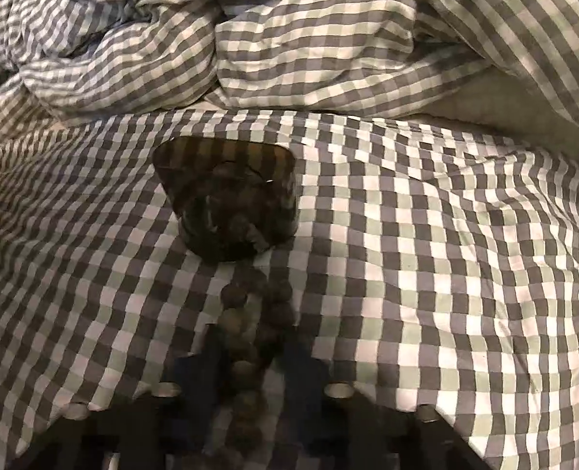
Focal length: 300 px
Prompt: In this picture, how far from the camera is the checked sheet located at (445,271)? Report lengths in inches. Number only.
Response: 5.5

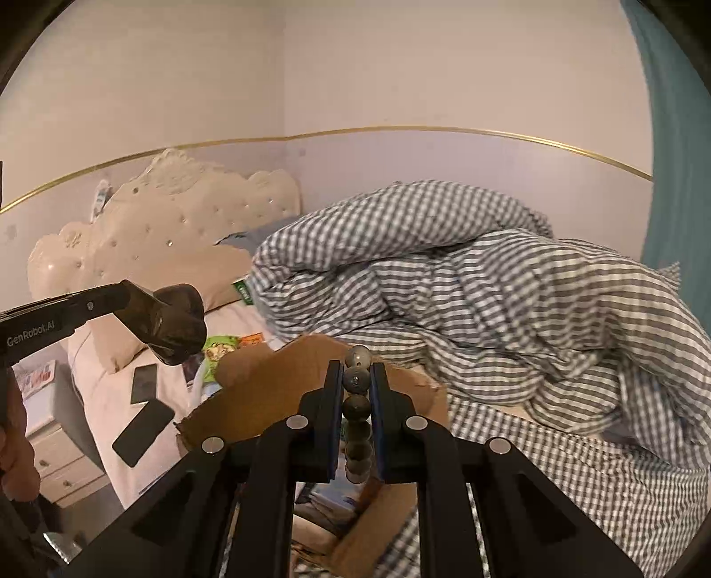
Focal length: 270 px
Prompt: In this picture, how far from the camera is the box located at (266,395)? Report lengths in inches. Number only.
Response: 15.8

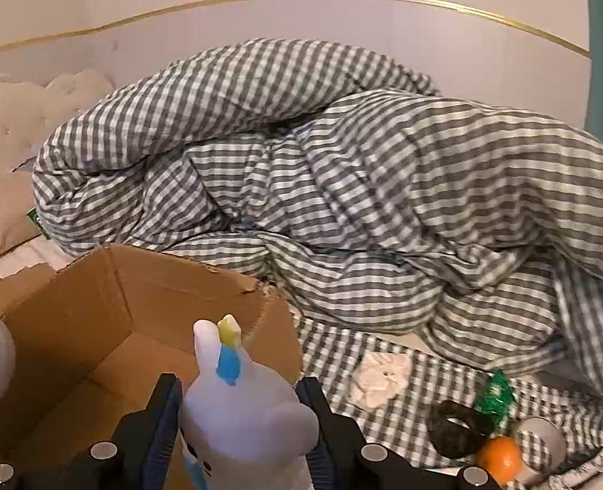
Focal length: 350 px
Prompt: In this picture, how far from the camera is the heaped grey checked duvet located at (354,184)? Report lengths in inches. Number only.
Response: 17.3

